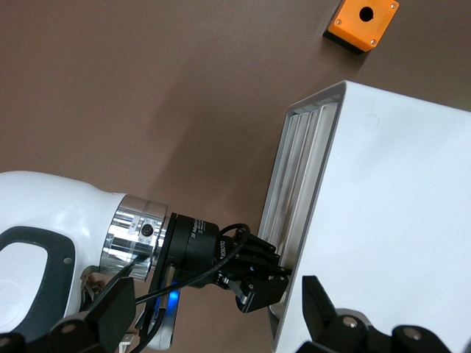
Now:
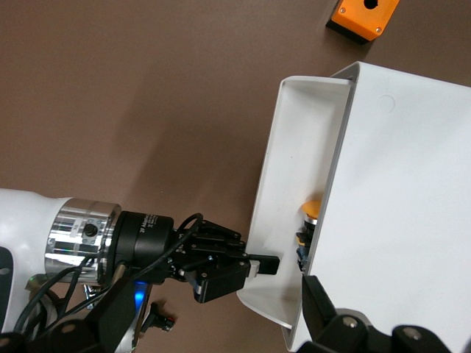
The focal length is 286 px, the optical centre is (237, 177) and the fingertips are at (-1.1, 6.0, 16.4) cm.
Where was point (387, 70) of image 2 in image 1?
[372, 90]
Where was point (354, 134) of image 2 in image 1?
[339, 150]
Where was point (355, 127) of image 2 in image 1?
[341, 144]
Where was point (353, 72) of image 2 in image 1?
[340, 90]
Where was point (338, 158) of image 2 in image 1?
[323, 172]
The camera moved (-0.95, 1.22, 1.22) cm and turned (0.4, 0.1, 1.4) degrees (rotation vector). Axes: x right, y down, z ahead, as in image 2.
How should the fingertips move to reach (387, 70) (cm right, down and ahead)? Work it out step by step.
Same point in image 1: (372, 90)
Lens distortion: small
With the camera's turn undone = (372, 90) rotated by (-0.4, -0.1, -1.4) degrees = (369, 89)
Disparity in y = 89 − 70 = 19 px
Pixels from centre = 89 − 177 = -88 px
Depth = (focal length × move down − pixels from centre × move ahead) / disparity = (286 × 1.22 − (-88) × 1.22) / 19 = (348.92 − (-107.36)) / 19 = 456.28 / 19 = 24.0 cm
Right of the camera ≈ 12.8 cm
Down from the camera ≈ -9.1 cm
Offset = (right, down, depth) − fingertips = (12.8, -9.1, 24.0) − (-1.1, 6.0, 16.4) = (13.9, -15.1, 7.6) cm
Would closing now pinch that exact spot? no
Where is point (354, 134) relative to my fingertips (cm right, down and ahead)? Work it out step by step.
Same point in image 1: (339, 150)
Lens distortion: small
With the camera's turn undone = (339, 150) rotated by (-0.4, -0.1, -1.4) degrees = (338, 150)
Disparity in x = 338 − 354 = -16 px
Pixels from centre = 338 − 237 = 101 px
Depth = (focal length × move right − pixels from centre × move ahead) / disparity = (286 × (-0.95) − 101 × 1.22) / (-16) = (-271.7 − 123.22) / (-16) = -394.92 / (-16) = 24.7 cm
Right of the camera = (x − centre x) × depth / focal length = (354 − 237) × 24.7 / 286 = 10.1 cm
Down from the camera = (y − centre y) × depth / focal length = (134 − 177) × 24.7 / 286 = -3.7 cm
Offset = (right, down, depth) − fingertips = (10.1, -3.7, 24.7) − (-1.1, 6.0, 16.4) = (11.2, -9.7, 8.3) cm
Would closing now pinch that exact spot? no
